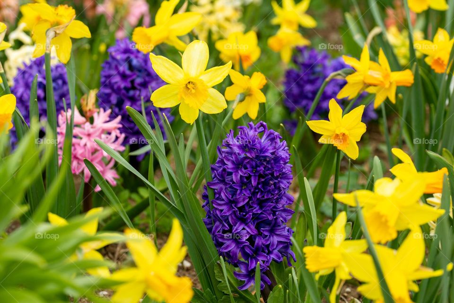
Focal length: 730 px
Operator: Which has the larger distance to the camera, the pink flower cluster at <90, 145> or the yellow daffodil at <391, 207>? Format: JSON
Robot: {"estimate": "pink flower cluster"}
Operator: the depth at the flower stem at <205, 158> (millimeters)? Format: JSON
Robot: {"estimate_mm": 644}
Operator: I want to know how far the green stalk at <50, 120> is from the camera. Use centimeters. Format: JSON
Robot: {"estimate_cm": 70.2}
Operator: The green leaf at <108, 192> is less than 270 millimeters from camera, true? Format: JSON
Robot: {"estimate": false}
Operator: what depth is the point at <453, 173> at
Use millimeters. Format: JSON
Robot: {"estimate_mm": 614}
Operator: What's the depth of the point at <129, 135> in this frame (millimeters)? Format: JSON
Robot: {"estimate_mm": 806}
